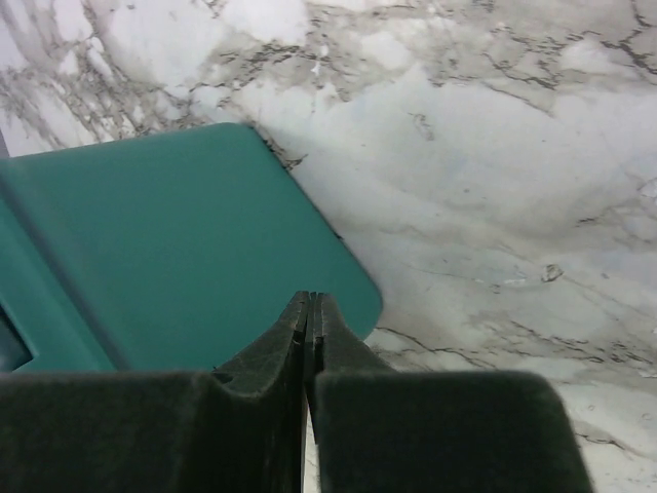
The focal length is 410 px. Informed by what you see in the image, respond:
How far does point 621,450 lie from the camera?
0.171 meters

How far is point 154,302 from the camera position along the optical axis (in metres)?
0.152

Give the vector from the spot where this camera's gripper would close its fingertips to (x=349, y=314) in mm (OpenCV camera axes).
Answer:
(16, 15, 52)

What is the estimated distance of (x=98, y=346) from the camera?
0.437 feet

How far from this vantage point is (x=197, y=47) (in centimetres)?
23.8

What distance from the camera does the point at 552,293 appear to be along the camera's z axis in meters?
0.164

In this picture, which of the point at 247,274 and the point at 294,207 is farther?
the point at 294,207

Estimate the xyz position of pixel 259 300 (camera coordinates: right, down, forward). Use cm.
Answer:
(-3.1, 2.3, 17.7)

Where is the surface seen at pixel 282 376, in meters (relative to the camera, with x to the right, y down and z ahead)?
(-0.009, 0.024, 0.075)

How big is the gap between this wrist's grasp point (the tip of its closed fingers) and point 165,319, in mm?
55

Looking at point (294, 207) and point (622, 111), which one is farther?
point (294, 207)

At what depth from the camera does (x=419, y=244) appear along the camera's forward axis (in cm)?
19.5

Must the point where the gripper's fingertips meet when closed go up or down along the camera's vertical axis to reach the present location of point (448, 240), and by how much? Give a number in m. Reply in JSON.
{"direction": "up", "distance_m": 0.022}

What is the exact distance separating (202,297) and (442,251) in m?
0.109

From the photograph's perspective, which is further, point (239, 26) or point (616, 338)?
point (239, 26)

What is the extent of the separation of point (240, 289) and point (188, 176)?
61 mm

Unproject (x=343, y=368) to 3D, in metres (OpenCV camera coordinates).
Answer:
(0.003, 0.023, 0.079)

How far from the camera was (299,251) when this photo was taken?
0.670 ft

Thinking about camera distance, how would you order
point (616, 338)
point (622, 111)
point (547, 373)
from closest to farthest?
point (622, 111) < point (616, 338) < point (547, 373)

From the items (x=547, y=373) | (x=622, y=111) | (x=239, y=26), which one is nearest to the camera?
(x=622, y=111)

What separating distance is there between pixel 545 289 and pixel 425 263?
54mm

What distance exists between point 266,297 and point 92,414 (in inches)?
5.86

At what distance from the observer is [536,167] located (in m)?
0.150

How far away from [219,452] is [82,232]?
144mm

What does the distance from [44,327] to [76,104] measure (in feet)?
1.030

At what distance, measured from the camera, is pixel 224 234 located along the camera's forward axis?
0.185 metres

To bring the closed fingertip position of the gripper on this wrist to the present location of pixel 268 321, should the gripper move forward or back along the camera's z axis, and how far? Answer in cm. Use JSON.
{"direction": "forward", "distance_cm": 2.5}
